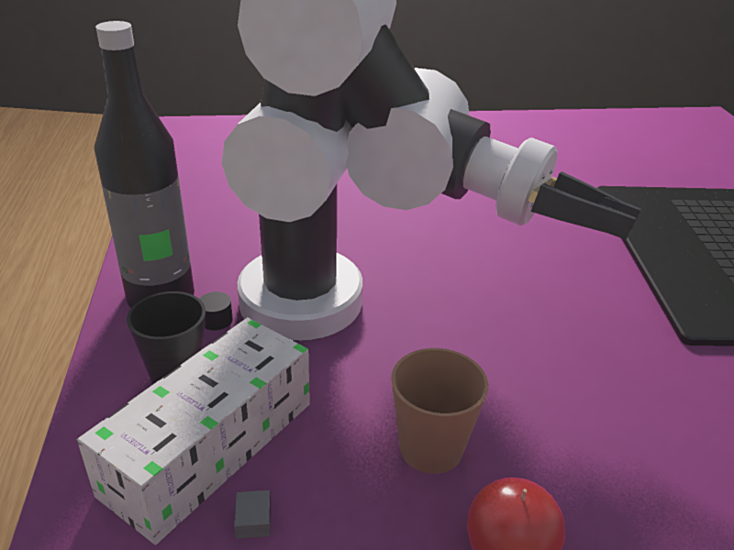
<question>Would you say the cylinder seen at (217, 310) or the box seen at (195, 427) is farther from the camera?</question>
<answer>the cylinder</answer>
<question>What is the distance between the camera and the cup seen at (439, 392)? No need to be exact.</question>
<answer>25 in</answer>
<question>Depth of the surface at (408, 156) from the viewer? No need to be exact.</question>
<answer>26 in</answer>
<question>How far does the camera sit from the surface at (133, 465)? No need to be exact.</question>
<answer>20 in</answer>
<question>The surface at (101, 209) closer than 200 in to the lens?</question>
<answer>yes</answer>
